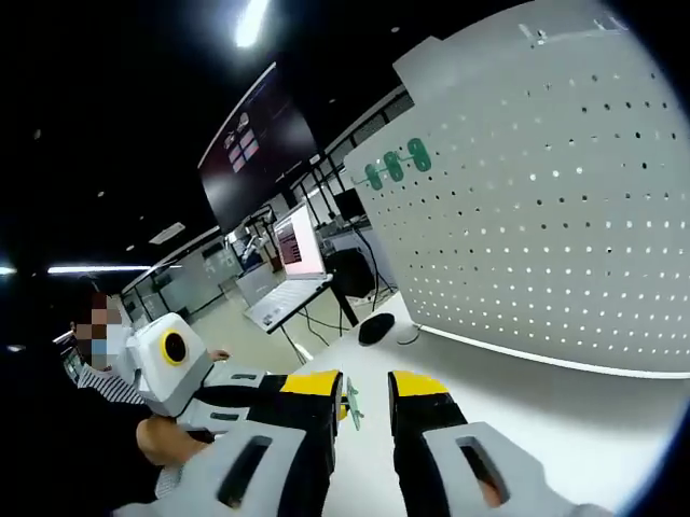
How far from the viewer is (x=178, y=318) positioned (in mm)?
138

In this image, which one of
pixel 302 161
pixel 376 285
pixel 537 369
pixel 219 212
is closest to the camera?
pixel 537 369

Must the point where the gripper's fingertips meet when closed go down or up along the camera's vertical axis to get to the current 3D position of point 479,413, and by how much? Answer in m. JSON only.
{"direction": "down", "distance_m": 0.141}

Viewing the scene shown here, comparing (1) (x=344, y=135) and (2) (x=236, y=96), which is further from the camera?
(1) (x=344, y=135)

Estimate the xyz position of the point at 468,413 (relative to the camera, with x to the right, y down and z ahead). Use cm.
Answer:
(14.8, 19.9, 23.2)

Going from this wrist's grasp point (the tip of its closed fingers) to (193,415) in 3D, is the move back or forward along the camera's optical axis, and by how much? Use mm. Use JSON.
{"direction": "back", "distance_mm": 22}

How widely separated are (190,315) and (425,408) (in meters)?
6.356

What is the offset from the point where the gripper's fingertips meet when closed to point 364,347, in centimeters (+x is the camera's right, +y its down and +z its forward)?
(0.5, 13.0, 36.1)

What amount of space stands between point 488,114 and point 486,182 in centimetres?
7.5

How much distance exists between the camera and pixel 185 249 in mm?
4474

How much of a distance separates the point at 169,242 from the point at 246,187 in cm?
558.5

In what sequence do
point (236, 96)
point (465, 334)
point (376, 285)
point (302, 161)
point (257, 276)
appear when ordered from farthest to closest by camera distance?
point (257, 276) > point (376, 285) > point (236, 96) > point (302, 161) > point (465, 334)

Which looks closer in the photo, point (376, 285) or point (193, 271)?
point (376, 285)

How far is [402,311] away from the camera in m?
0.556

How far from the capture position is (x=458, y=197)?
0.244 m

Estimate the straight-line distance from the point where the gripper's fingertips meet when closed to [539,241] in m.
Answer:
0.204

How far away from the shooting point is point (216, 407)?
0.118 metres

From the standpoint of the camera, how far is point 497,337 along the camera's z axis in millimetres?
292

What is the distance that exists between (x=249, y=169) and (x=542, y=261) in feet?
2.450

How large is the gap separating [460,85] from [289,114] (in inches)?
18.21

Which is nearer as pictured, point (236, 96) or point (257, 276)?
point (236, 96)

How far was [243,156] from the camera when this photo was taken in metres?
0.604

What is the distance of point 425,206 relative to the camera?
294 mm

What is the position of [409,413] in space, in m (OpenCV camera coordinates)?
(0.019, 0.054, 0.069)

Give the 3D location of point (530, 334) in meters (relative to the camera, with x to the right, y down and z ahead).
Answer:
(0.238, 0.096, 0.237)

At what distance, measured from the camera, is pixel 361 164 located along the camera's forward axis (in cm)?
34.9

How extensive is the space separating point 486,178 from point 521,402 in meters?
0.281
